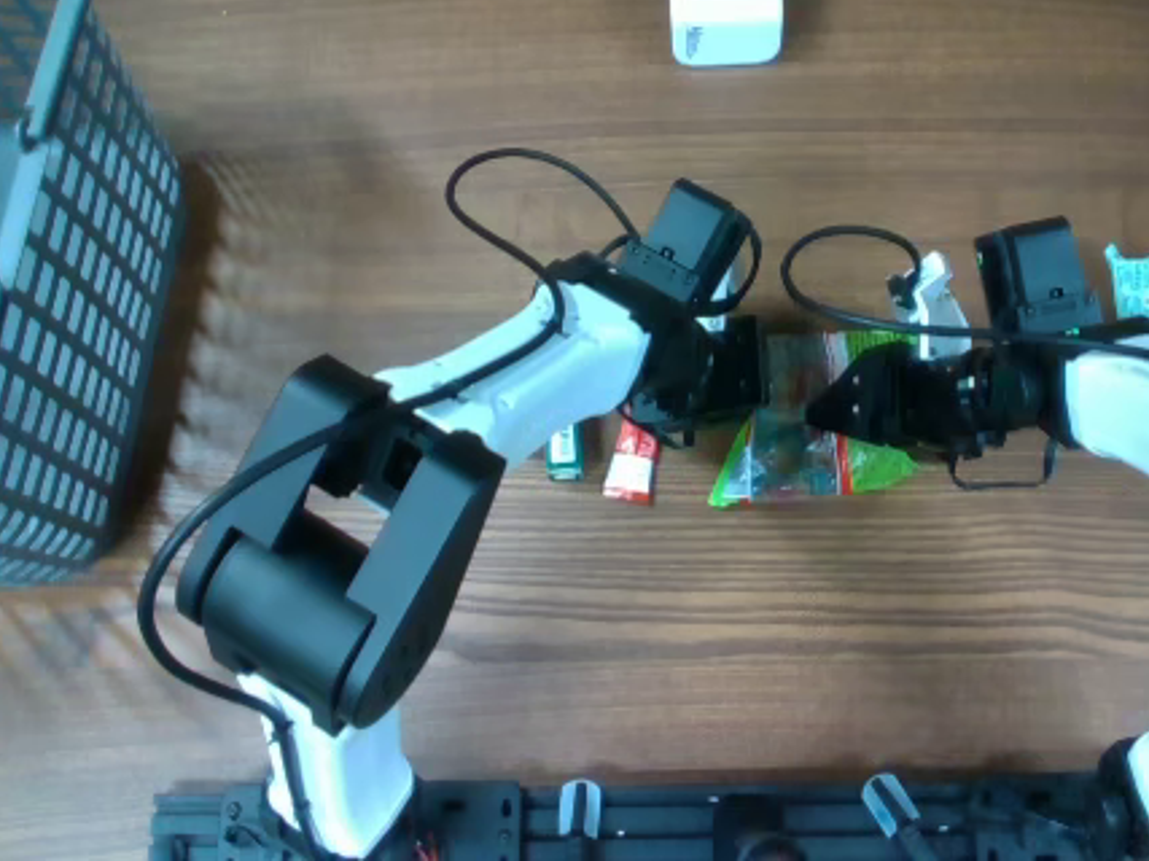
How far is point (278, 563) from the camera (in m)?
0.484
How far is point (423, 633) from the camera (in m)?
0.497
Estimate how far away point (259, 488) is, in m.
0.482
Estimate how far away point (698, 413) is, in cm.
82.9
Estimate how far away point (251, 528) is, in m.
0.482
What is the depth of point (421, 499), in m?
0.471
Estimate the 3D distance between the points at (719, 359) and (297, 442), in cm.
37.2
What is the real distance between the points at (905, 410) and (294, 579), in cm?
44.0
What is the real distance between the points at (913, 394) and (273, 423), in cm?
45.3
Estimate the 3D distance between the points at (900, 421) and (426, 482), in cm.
40.3
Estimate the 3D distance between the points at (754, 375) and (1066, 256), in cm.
21.2
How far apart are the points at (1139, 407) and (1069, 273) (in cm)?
16.0
